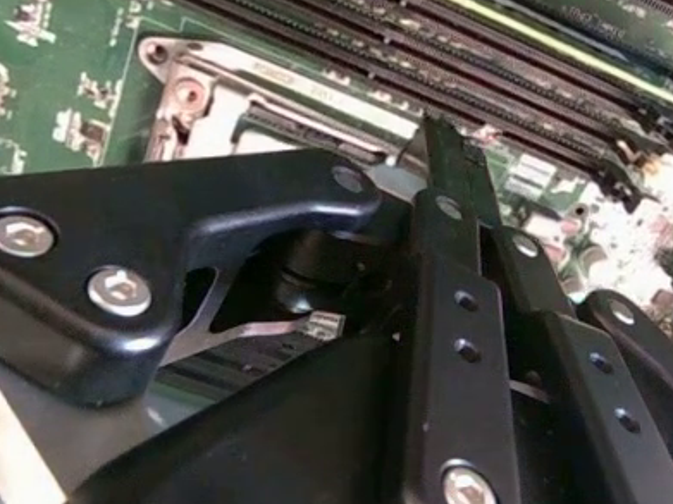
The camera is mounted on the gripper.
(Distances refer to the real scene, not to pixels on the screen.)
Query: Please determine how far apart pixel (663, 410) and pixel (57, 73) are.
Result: 17cm.
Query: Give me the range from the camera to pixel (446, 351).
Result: 8cm.
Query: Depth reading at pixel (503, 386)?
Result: 8cm.
